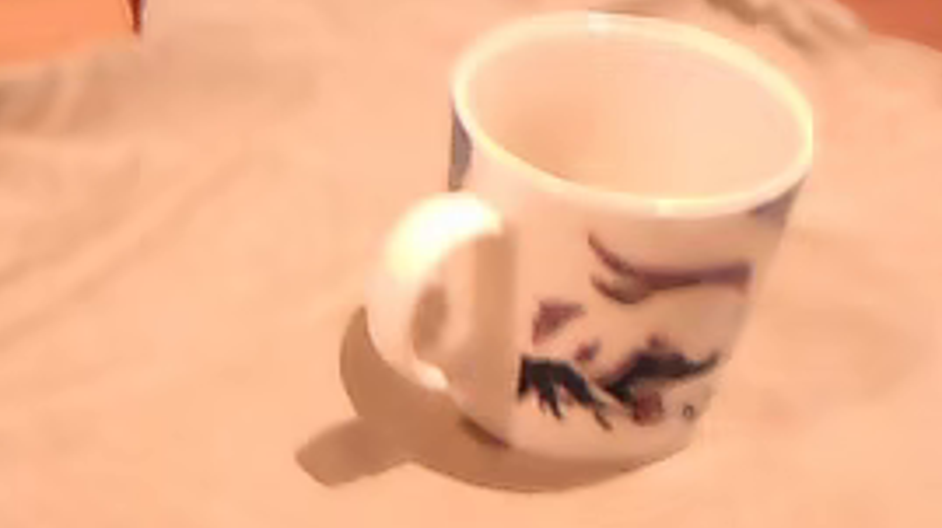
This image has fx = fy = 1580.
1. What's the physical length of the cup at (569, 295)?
~0.108 metres
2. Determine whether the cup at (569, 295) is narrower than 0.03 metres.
no
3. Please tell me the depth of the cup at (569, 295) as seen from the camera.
~0.344 metres
